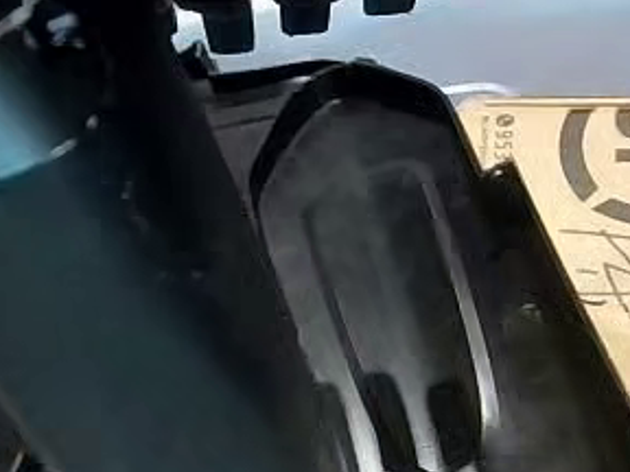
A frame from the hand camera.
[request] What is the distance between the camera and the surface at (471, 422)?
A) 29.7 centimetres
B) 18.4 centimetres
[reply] B) 18.4 centimetres
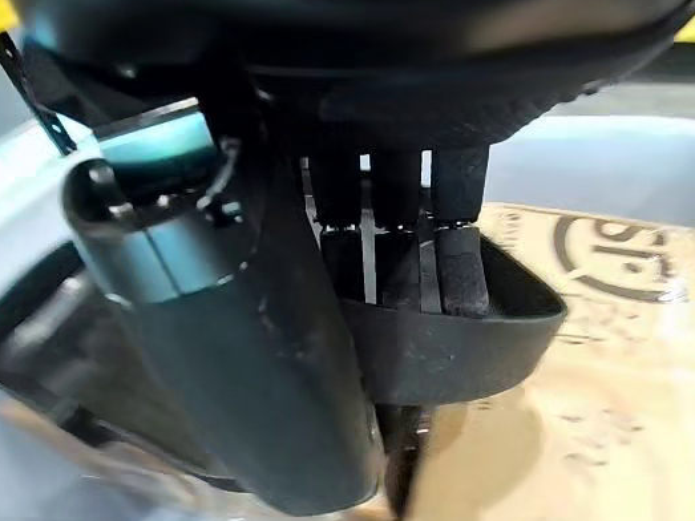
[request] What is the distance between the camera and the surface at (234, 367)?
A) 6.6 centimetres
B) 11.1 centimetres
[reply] A) 6.6 centimetres
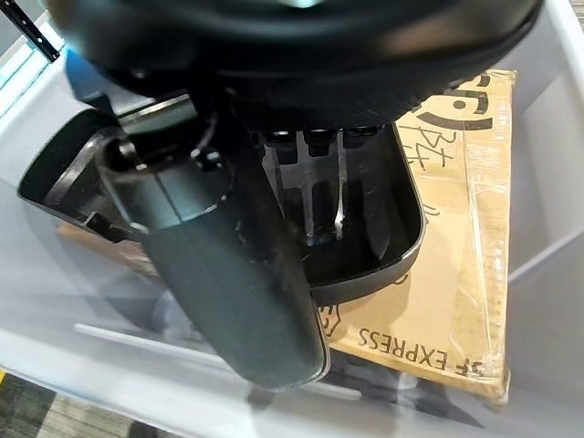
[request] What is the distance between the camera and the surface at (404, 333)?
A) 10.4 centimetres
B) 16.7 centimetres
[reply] B) 16.7 centimetres
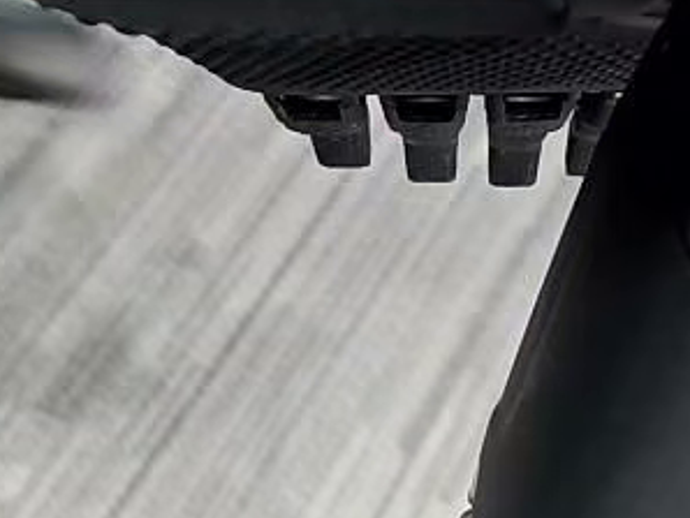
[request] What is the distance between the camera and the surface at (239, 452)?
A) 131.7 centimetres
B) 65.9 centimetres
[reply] B) 65.9 centimetres
